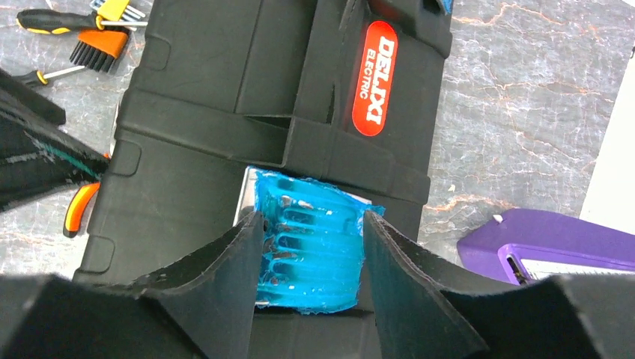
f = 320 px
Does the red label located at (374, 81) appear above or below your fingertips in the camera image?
In the camera image, the red label located at (374, 81) is above the fingertips.
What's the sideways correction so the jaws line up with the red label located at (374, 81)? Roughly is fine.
About 4 centimeters right.
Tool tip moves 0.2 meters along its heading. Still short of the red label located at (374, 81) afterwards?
no
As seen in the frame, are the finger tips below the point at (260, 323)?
No.
